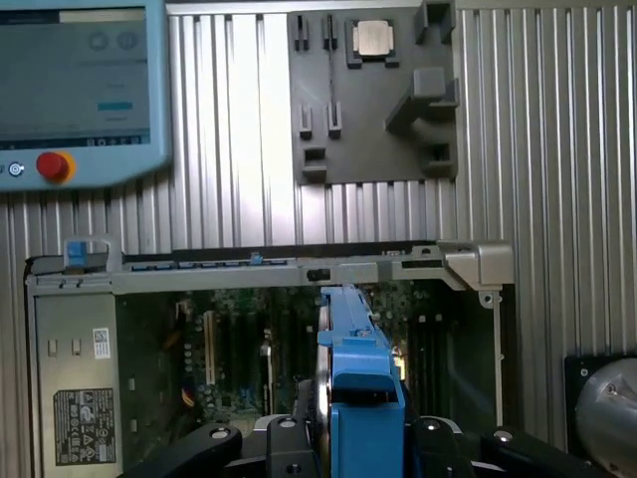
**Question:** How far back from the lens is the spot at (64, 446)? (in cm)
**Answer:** approx. 32.9 centimetres

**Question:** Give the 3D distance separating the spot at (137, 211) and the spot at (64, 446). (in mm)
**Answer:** approx. 267 millimetres

